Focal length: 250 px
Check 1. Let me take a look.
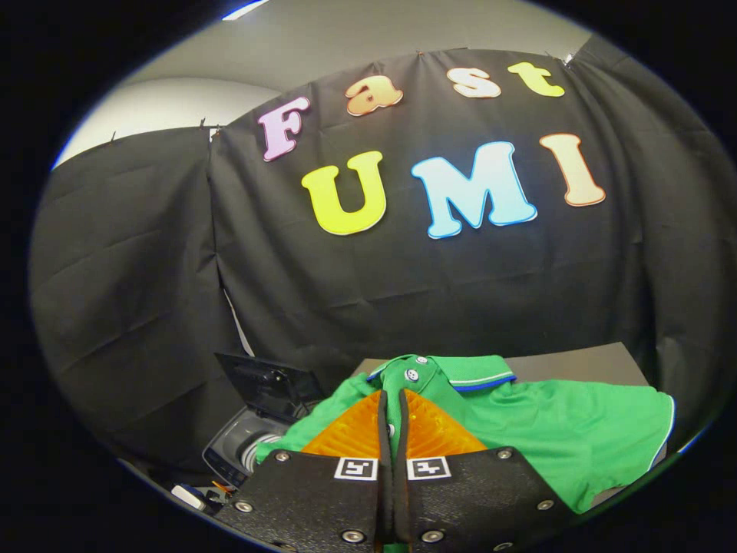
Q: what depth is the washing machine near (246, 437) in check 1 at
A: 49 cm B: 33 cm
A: A
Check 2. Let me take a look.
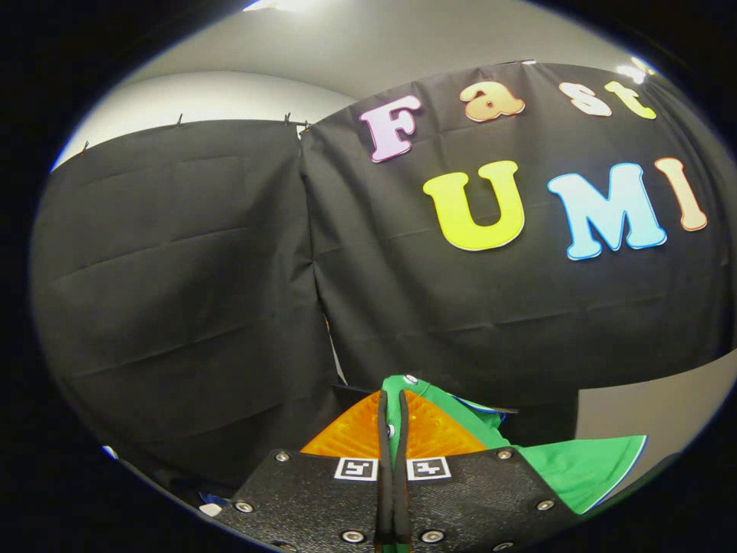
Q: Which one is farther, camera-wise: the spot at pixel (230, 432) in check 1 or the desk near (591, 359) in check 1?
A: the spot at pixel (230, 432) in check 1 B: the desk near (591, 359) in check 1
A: A
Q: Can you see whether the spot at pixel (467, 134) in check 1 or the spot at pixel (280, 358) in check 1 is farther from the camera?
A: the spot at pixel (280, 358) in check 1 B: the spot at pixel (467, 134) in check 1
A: A
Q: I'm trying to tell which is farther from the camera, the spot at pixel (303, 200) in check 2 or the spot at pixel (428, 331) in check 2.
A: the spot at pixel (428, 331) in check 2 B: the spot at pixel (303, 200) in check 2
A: B
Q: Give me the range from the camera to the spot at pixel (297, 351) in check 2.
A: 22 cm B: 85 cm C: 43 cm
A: B
